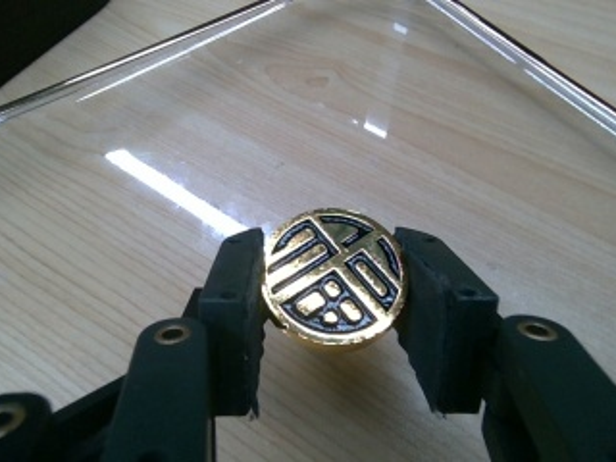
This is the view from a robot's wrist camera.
### Point (245, 237) and point (455, 324): which is further from the camera?
Point (245, 237)

### I'd like the distance from the camera to point (10, 324). (Unit: metres)
0.128 m

### Which is closer to where the photo was taken from, point (445, 76) or point (305, 332)?
Point (305, 332)

### Checking: how far is point (77, 310) from my camera right now, in metres?
0.130 m

### How much is the distance from point (312, 243) to point (245, 237), in metres?
0.015 m

